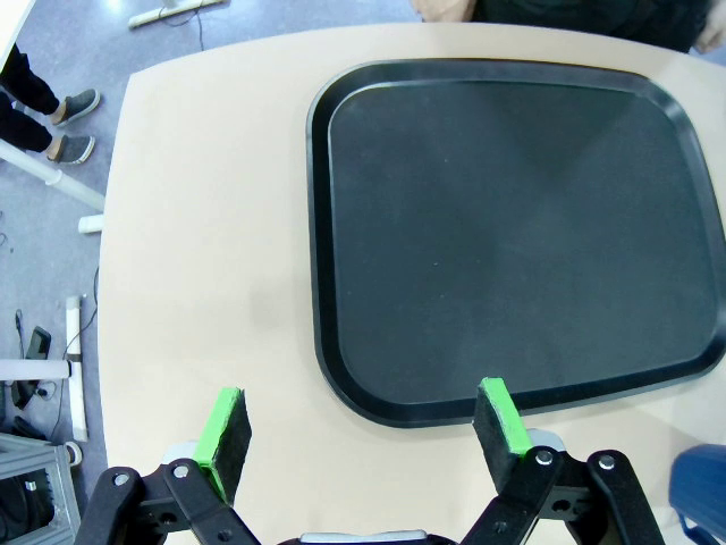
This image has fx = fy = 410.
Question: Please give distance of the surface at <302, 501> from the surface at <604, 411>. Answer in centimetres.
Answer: about 22.4 centimetres

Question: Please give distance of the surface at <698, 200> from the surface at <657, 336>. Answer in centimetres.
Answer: about 13.4 centimetres

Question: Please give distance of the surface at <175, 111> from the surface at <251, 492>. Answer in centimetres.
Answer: about 30.9 centimetres

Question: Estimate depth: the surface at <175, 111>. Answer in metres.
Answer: about 0.307 metres

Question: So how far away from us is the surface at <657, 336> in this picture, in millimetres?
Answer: about 253 millimetres

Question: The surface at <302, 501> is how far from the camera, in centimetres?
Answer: about 25.3 centimetres

